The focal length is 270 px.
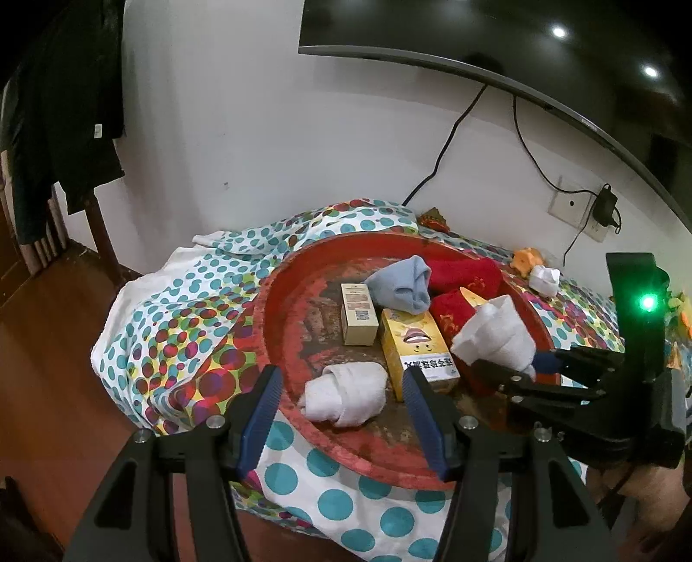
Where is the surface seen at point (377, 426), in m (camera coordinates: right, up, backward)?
(0.029, -0.102, -0.194)

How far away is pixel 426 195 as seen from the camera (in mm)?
474

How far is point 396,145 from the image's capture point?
431 millimetres

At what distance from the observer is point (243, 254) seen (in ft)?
1.889

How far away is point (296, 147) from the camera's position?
49.2cm

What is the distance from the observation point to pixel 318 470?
0.533 ft

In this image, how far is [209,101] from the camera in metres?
0.456

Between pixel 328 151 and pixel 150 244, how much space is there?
2.793ft

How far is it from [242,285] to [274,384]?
0.392 metres

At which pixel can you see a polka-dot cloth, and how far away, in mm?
(186, 302), 412 mm

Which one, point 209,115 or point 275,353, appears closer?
point 275,353

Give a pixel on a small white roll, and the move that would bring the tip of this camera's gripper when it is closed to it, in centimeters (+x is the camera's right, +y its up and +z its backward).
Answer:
(346, 395), offset (0.4, -3.3, -4.5)

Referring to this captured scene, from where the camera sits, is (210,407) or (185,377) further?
(185,377)

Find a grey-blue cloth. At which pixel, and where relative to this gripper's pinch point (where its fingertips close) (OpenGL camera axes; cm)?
[404,283], offset (5.5, 4.8, -9.6)

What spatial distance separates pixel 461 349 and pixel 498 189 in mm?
389

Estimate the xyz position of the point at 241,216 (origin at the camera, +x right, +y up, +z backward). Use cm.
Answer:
(-26.3, 21.6, -64.7)

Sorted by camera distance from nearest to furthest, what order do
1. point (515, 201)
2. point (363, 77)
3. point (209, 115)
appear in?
point (363, 77) < point (515, 201) < point (209, 115)

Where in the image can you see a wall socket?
(575, 207)

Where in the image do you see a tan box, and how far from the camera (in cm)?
(357,313), 24.7 cm

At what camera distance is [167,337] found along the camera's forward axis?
343mm

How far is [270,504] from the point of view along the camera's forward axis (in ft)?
0.713

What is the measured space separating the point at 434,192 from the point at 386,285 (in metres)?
0.326
